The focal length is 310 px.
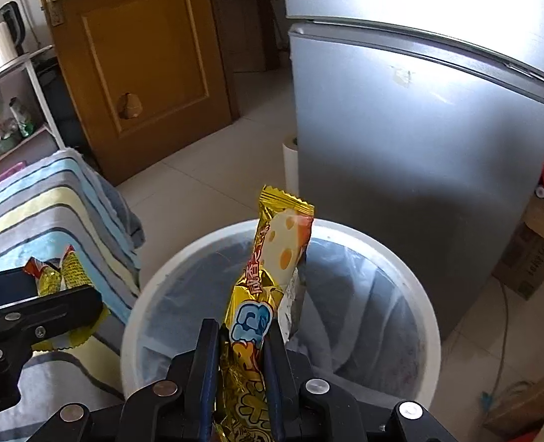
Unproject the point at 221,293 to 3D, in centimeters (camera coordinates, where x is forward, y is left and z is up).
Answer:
(30.4, 5.1, -7.4)

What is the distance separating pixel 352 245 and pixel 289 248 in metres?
0.166

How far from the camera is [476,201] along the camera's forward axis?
16.00 inches

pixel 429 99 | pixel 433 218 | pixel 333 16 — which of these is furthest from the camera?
pixel 433 218

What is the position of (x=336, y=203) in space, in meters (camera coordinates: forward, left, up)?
(0.659, -0.141, 0.039)

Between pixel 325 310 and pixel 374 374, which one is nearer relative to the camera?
pixel 374 374

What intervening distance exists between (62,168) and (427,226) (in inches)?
23.87

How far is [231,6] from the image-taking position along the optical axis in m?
2.203

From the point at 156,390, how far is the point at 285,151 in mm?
860

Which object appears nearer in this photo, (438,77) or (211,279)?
(211,279)

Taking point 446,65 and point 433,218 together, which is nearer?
point 446,65

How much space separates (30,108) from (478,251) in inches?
64.87

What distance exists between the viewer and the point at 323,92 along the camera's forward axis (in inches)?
20.47

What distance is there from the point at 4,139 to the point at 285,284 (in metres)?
1.406

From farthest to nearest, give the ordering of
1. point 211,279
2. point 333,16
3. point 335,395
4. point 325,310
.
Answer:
1. point 333,16
2. point 325,310
3. point 211,279
4. point 335,395

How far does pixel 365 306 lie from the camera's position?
0.923 ft

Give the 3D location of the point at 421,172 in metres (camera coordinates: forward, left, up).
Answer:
(0.461, -0.248, 0.085)

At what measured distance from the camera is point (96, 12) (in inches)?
33.40

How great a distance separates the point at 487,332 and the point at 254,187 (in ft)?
3.061

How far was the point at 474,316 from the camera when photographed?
66.6 centimetres

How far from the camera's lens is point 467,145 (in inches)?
14.68

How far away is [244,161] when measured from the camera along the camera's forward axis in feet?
4.315

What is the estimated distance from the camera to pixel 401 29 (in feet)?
1.161
